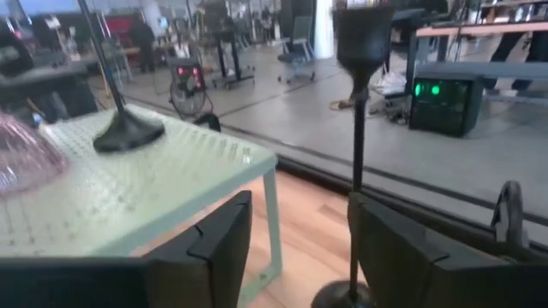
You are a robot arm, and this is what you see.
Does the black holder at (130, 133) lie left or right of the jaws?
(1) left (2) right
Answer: 1
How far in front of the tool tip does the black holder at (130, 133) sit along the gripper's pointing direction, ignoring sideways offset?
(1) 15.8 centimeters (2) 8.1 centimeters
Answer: 1
